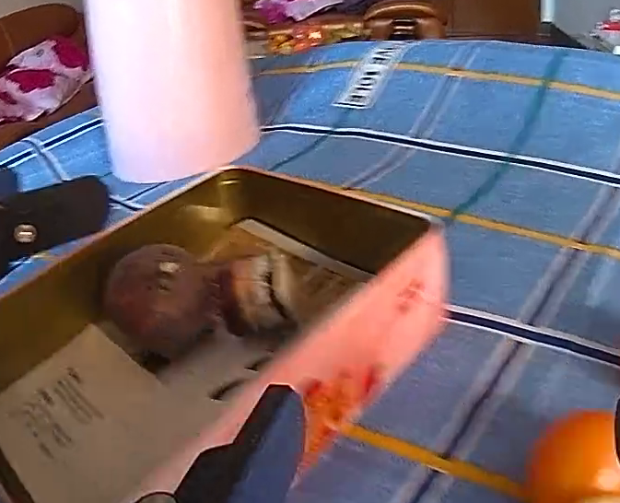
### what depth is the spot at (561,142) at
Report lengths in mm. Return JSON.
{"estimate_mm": 357}

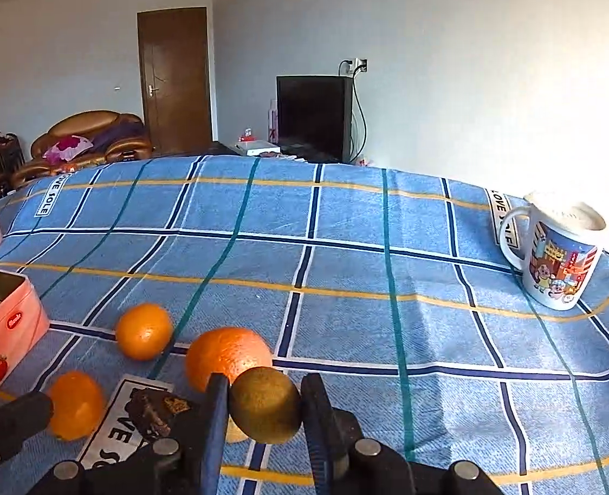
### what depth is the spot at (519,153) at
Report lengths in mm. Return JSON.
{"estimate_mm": 934}

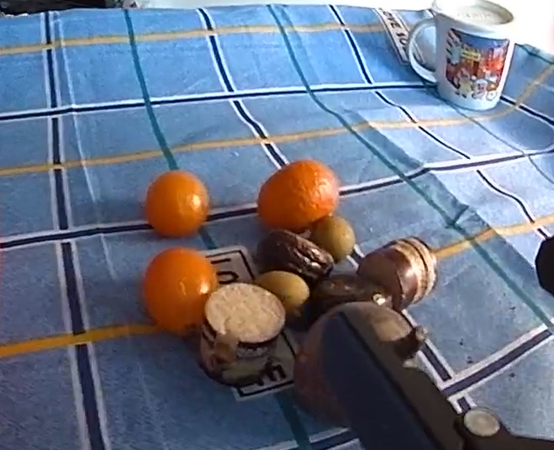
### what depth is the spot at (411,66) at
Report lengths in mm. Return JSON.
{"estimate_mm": 548}

